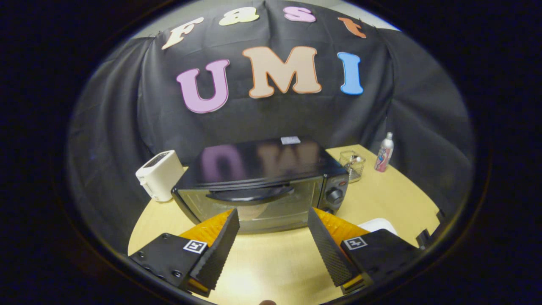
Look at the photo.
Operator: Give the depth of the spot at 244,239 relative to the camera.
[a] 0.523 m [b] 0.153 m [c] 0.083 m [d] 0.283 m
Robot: d
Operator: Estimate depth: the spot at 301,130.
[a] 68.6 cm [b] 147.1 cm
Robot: a
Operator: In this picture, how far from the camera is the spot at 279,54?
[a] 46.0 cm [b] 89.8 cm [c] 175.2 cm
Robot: a
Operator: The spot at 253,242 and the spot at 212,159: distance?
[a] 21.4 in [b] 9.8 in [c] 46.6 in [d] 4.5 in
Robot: b
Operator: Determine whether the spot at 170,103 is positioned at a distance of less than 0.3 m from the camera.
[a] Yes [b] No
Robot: b
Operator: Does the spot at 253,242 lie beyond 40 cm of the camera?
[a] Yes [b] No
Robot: b
